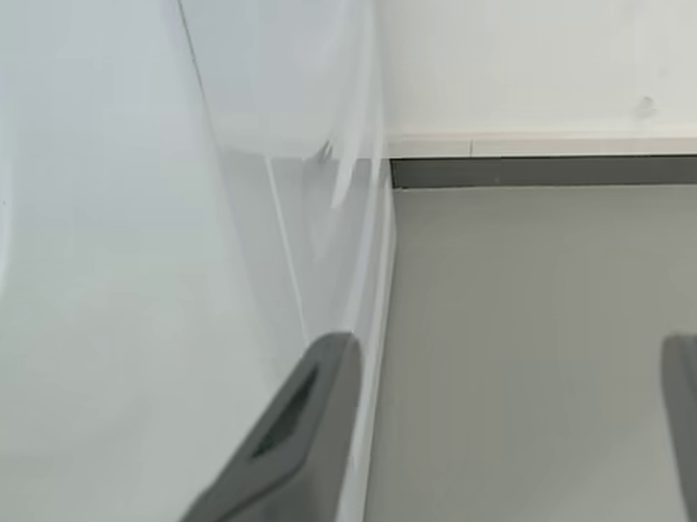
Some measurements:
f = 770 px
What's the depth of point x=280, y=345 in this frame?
approx. 0.366 meters
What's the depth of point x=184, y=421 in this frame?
approx. 0.386 meters
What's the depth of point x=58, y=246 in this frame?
approx. 0.322 meters
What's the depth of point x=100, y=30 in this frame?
approx. 0.264 meters
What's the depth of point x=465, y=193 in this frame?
approx. 0.962 meters
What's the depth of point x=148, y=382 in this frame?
approx. 0.370 meters
